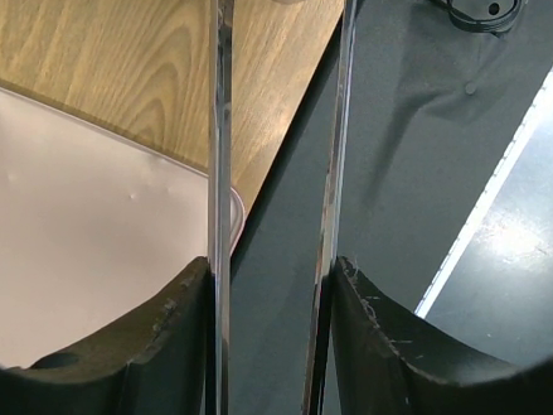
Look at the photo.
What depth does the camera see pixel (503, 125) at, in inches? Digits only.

11.4

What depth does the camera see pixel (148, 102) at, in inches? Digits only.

10.4

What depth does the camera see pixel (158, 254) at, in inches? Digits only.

11.4

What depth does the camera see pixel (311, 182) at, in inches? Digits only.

11.3

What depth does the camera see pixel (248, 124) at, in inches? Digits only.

10.8

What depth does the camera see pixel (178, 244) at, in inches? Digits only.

11.3

